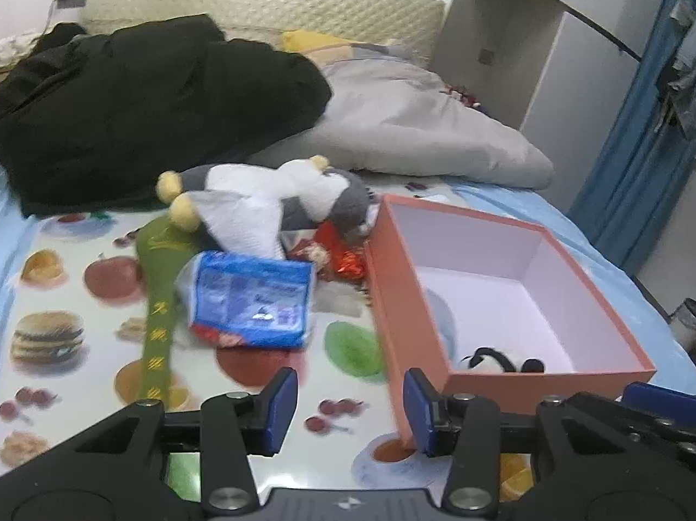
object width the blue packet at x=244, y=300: 101 mm
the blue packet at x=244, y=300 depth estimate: 456 mm
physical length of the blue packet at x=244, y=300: 150 mm
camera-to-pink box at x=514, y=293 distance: 671 mm
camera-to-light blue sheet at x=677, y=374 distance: 603 mm
